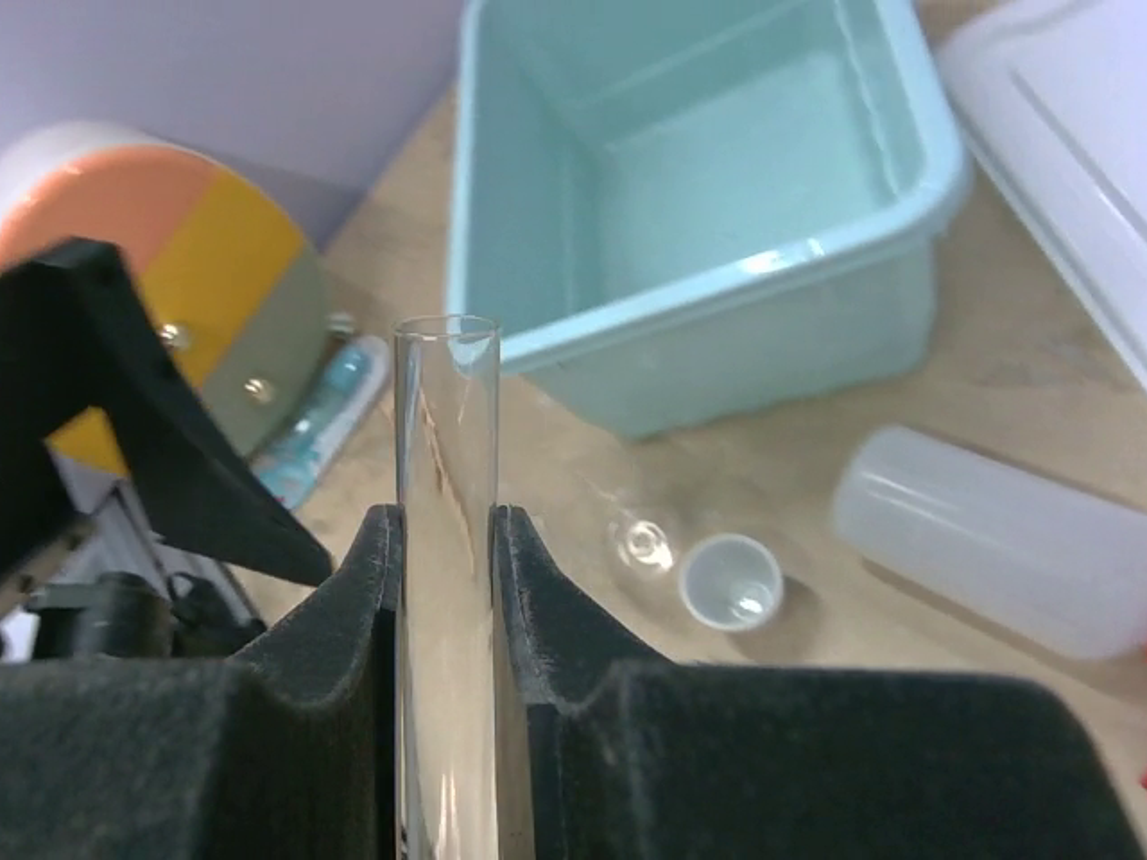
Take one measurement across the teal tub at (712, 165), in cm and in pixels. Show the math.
Physical span ≈ 21.7 cm
Opposite edges: (454, 218), (948, 218)
Span in pixels = 948 − 454 = 494 px
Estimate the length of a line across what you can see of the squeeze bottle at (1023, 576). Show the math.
Physical span ≈ 5.7 cm
Opposite edges: (1006, 626), (1056, 485)
Span in pixels = √((1056 − 1006)² + (626 − 485)²) = 150 px
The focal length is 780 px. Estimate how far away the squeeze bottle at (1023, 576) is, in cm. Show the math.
Depth = focal length × physical span ÷ span in pixels = 780 × 5.7 ÷ 150 = 29.6 cm
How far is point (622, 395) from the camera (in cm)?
38.6
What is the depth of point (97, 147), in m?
0.48
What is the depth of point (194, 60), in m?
0.62
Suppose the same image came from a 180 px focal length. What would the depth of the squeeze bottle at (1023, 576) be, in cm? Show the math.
Depth = focal length × physical span ÷ span in pixels = 180 × 5.7 ÷ 150 = 6.8 cm
